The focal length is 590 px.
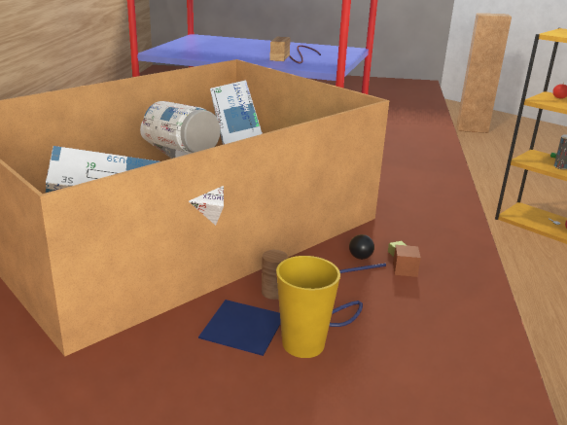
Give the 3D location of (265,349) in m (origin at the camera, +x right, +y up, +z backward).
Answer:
(-0.022, -0.173, -0.746)

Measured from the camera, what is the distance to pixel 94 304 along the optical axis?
2.360 ft

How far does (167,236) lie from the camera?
2.502 feet

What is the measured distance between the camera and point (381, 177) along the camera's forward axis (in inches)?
49.73

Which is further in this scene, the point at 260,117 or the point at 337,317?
the point at 260,117

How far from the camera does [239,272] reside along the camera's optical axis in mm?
887

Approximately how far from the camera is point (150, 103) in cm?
113.0

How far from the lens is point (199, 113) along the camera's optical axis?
892mm

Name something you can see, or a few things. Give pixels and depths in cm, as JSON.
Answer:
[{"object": "cube", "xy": [407, 261], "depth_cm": 91.0}, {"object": "cylinder", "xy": [270, 272], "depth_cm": 82.9}, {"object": "block", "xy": [279, 49], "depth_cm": 136.9}]

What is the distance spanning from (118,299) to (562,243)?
2218 millimetres

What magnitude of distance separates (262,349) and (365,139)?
41.1 cm

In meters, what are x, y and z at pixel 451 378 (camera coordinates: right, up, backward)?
(0.198, -0.197, -0.723)

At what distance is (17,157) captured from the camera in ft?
3.223

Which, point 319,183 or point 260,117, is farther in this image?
point 260,117

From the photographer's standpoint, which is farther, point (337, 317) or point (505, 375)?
point (337, 317)

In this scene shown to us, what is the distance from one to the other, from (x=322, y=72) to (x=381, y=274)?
0.550 metres

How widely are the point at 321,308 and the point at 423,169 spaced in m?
0.693

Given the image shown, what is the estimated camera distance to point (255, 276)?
899 millimetres
